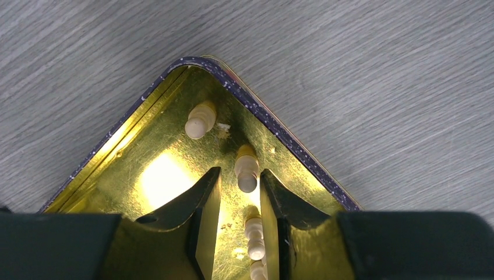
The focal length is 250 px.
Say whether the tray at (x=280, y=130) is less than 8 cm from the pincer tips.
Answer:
yes
